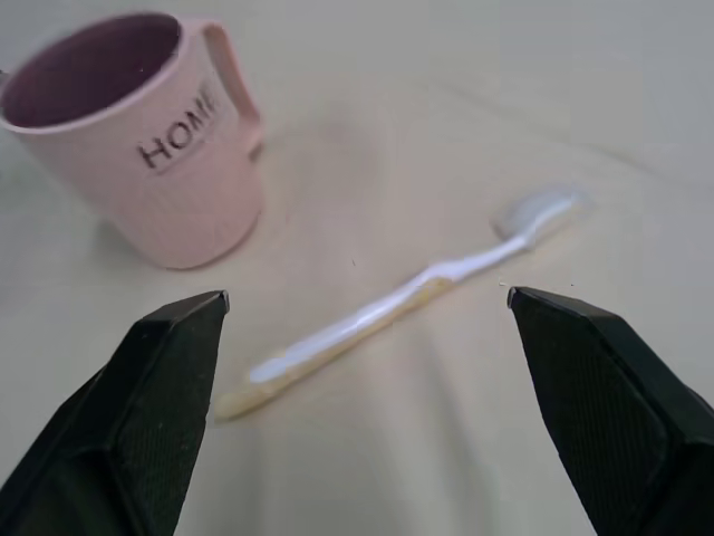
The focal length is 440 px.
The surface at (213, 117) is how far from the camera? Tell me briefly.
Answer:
Maybe 18.8 centimeters.
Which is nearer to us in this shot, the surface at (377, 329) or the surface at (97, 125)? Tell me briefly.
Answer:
The surface at (97, 125) is the nearer one.
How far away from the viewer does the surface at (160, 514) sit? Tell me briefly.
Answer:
Close to 6.5 centimeters.
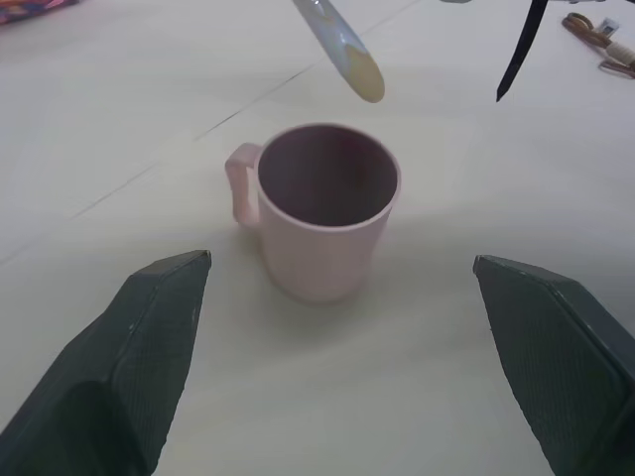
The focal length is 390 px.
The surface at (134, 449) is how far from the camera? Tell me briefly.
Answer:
Maybe 6.2 centimeters.
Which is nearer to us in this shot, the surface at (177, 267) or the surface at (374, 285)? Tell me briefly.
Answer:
The surface at (177, 267) is the nearer one.
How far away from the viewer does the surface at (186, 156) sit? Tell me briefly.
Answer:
Close to 34.5 centimeters.
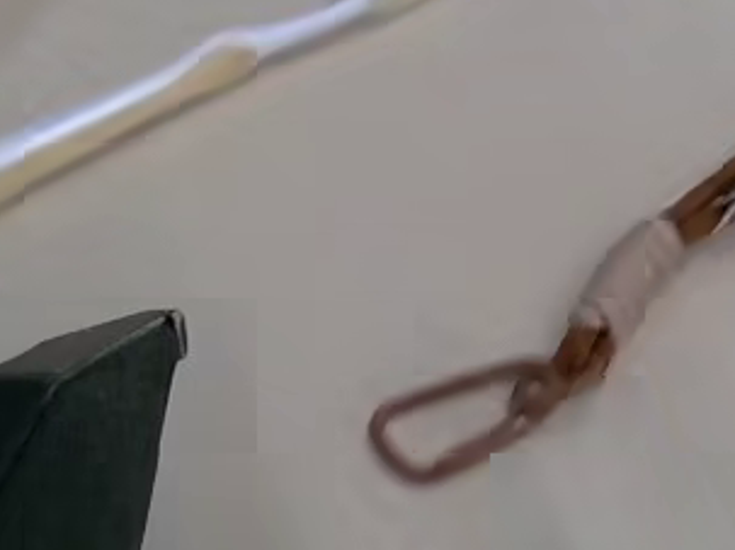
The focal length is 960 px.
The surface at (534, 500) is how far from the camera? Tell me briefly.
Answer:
Maybe 18.6 centimeters.
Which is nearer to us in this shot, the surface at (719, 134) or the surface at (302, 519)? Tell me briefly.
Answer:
The surface at (302, 519) is the nearer one.
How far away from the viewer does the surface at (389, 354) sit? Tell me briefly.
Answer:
Close to 20.7 centimeters.
